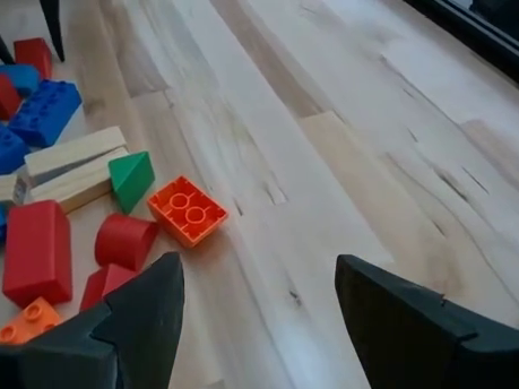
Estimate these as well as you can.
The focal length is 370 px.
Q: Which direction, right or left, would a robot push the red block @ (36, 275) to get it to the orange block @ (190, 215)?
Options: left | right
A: right
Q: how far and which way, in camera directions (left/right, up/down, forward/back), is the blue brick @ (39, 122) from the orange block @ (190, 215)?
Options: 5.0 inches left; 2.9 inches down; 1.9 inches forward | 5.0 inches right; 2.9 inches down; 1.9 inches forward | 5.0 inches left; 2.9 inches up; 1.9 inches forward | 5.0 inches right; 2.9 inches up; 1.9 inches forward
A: 5.0 inches left; 2.9 inches up; 1.9 inches forward
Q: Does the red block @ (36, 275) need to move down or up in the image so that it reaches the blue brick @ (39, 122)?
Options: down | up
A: up
